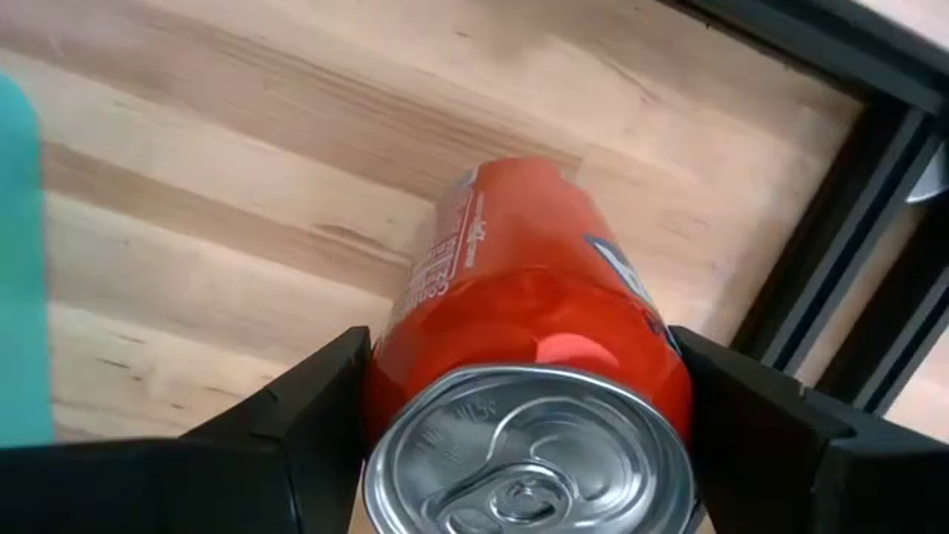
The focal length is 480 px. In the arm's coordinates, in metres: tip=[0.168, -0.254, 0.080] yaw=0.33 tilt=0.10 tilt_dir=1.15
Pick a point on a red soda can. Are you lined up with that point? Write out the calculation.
Red soda can: at (528, 408)
Spot straight below the gripper: (530, 349)
Error right in the image: about -0.005 m
Error up in the image: about 0.006 m, after correcting for the viewing angle (in raw pixels, the point is below the landing spot)
Image right, in the arm's axes = (cos(yaw), sin(yaw)) = (cos(0.33), sin(0.33)) = (0.946, 0.324)
Image up, in the arm's axes = (-sin(yaw), cos(yaw)) = (-0.324, 0.946)
Move = error right * image right + error up * image up = -0.005 * (0.946, 0.324) + 0.006 * (-0.324, 0.946) = (-0.007, 0.004) m
New position = tip + move = (0.168, -0.254) + (-0.007, 0.004) = (0.161, -0.250) m
Distance to move = sqrt((-0.007)^2 + 0.004^2) = 0.008 m
Lined up (within 0.02 m)? 0.008 < 0.02, so yes
